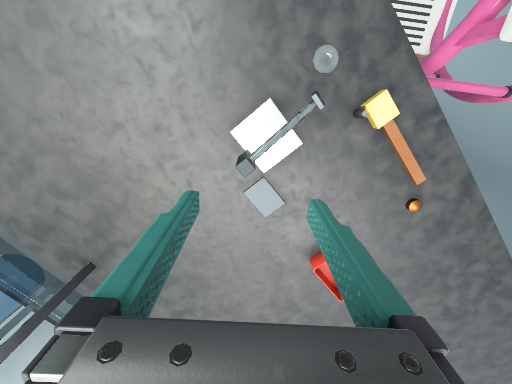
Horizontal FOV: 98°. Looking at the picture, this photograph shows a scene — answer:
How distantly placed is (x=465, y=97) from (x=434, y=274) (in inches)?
25.78

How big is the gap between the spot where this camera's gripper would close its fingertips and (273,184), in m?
0.42

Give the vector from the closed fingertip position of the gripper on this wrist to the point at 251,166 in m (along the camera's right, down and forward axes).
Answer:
(-0.007, -0.057, 0.245)

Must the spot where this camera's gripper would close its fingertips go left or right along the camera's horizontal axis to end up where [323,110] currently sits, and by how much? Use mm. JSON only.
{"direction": "right", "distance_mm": 159}

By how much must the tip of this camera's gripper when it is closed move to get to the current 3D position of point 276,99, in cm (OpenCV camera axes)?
(4.8, -22.2, 34.6)

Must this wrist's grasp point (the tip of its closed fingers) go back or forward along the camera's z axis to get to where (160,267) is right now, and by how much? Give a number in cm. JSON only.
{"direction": "back", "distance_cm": 7.4}

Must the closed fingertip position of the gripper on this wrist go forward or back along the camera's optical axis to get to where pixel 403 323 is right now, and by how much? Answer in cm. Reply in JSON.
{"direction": "back", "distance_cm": 9.7}

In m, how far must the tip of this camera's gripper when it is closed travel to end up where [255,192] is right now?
0.41

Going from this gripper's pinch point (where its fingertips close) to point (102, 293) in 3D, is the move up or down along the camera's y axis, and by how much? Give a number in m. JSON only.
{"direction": "down", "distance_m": 0.024}

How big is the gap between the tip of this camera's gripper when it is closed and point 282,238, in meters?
0.50

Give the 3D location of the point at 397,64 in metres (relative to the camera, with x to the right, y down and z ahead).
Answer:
(0.310, -0.280, 0.492)

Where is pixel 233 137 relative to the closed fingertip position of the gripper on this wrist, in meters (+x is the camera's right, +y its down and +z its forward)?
(-0.053, -0.142, 0.375)

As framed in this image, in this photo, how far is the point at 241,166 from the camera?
1.355 feet

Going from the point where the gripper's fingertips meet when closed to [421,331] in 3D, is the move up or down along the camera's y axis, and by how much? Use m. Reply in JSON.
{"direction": "down", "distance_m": 0.033}

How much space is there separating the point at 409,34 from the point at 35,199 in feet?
5.00

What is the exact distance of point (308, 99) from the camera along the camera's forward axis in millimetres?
515

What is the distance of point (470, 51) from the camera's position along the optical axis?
127.2 centimetres

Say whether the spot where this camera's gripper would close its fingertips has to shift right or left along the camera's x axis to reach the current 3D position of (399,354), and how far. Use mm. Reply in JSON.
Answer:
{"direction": "right", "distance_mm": 35}

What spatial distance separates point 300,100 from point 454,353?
1.07 metres

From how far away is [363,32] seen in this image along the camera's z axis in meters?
0.47
